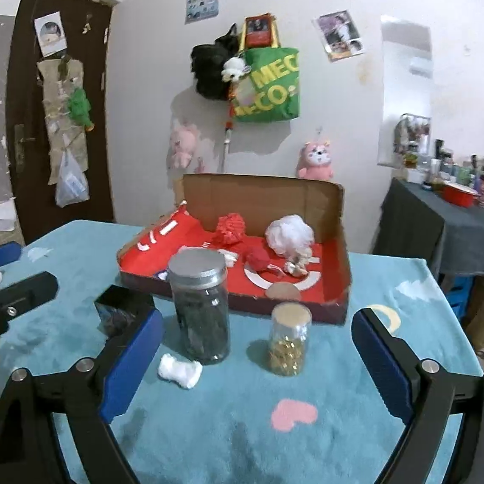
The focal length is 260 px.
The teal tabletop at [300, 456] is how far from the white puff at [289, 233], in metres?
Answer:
Roughly 0.376 metres.
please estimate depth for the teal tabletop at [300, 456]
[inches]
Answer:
I'd estimate 6.8 inches.
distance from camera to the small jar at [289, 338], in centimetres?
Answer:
I'd say 23.9 centimetres.
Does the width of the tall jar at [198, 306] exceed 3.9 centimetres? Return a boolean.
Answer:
true
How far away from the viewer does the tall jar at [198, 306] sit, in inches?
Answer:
About 9.3 inches.
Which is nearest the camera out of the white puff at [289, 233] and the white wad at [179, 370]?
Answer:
Looks like the white wad.
